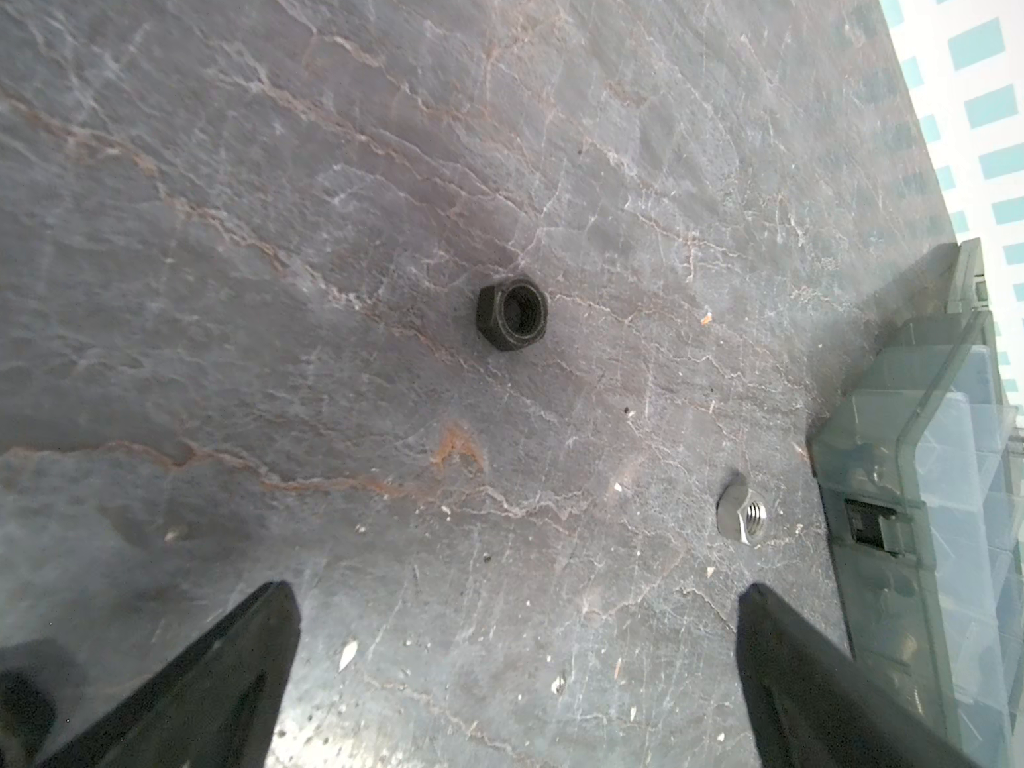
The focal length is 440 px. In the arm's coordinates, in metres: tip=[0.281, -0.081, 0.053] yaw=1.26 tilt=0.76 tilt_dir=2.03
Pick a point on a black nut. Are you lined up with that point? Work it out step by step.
Black nut: pixel (509, 302)
Going straight down, the gripper lands at: (419, 546)
Offset right in the picture ≈ 0.028 m
Offset up in the picture ≈ 0.069 m
Picture right, in the arm's axes = (cos(yaw), sin(yaw)) = (cos(1.26), sin(1.26)) = (0.306, 0.952)
Picture up, in the arm's axes = (-sin(yaw), cos(yaw)) = (-0.952, 0.306)
Move = offset right × picture right + offset up × picture up = 0.028 × (0.306, 0.952) + 0.069 × (-0.952, 0.306) = (-0.057, 0.048) m
Target = tip + move = (0.281, -0.081) + (-0.057, 0.048) = (0.224, -0.033) m
Distance to move = √((-0.057)² + 0.048²) = 0.075 m
Lined up (within 0.02 m)? 0.075 ≥ 0.02, so no
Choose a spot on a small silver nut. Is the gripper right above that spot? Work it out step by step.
Small silver nut: pixel (738, 509)
Going straight down, the gripper lands at: (419, 546)
Offset right in the picture ≈ 0.153 m
Offset up in the picture ≈ -0.012 m, after correcting for the viewing angle (in raw pixels, the point is above the landing spot)
Picture right, in the arm's axes = (cos(yaw), sin(yaw)) = (cos(1.26), sin(1.26)) = (0.306, 0.952)
Picture up, in the arm's axes = (-sin(yaw), cos(yaw)) = (-0.952, 0.306)
Move = offset right × picture right + offset up × picture up = 0.153 × (0.306, 0.952) + (-0.012) × (-0.952, 0.306) = (0.058, 0.142) m
Target = tip + move = (0.281, -0.081) + (0.058, 0.142) = (0.339, 0.061) m
Distance to move = √(0.058² + 0.142²) = 0.153 m
Lined up (within 0.02 m)? 0.153 ≥ 0.02, so no
